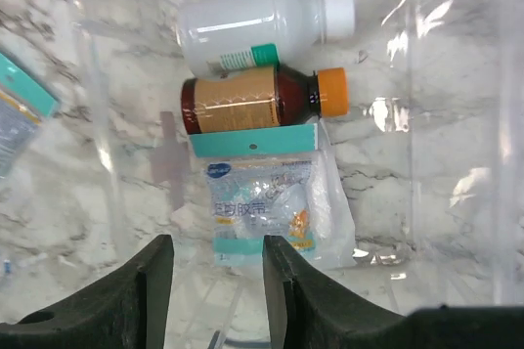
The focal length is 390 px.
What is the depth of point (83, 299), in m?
0.085
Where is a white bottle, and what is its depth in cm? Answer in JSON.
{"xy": [256, 26], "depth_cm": 21.5}
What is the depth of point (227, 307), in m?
0.312
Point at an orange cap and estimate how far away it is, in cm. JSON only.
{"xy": [332, 79], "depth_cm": 22.3}
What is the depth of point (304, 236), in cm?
25.1
